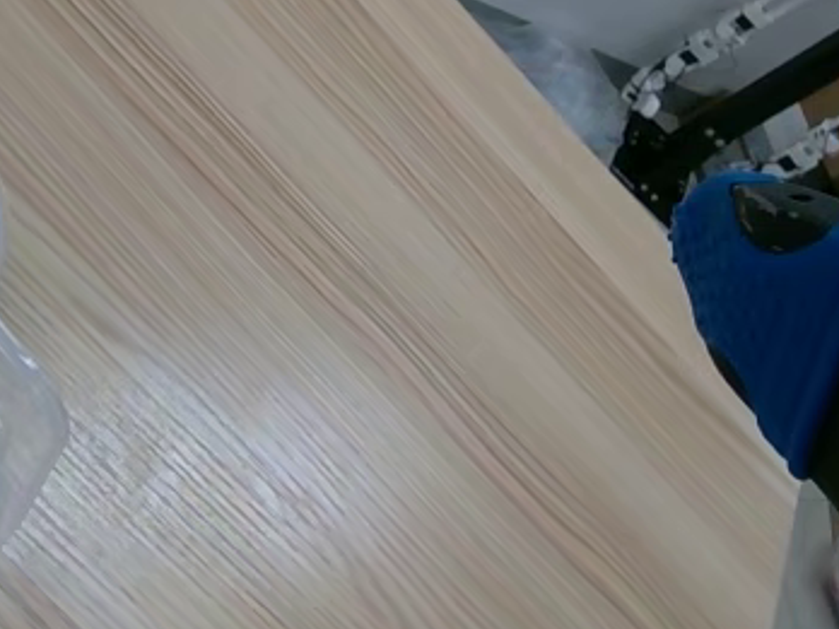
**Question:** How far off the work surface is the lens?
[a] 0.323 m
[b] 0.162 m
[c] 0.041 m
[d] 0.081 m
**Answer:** [a] 0.323 m

